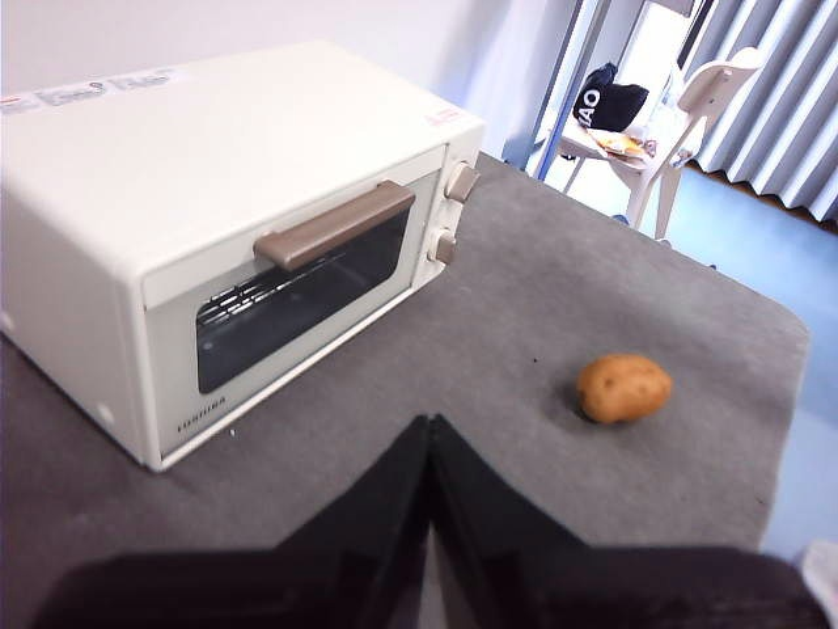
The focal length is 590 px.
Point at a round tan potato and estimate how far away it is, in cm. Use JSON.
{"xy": [621, 387], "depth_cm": 54.7}
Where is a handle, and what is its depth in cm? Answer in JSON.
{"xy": [292, 248], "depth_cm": 36.4}
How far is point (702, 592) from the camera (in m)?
0.052
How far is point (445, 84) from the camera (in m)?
1.246
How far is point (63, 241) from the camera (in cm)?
32.5
